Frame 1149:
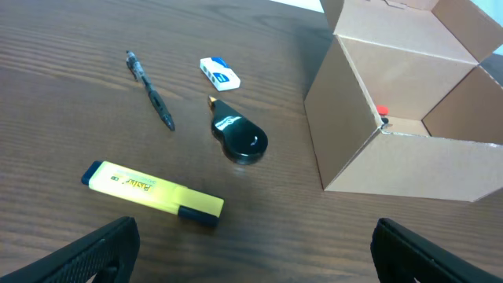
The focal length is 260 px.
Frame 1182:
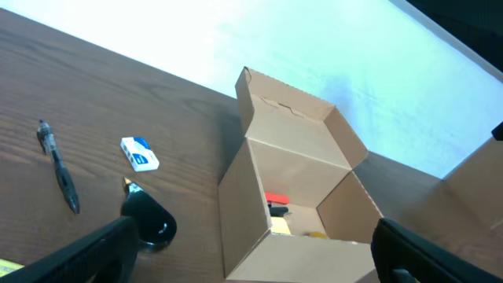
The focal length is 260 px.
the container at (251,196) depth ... 10.8 in
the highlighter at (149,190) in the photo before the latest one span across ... 0.9 in
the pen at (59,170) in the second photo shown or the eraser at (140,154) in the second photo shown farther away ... the eraser
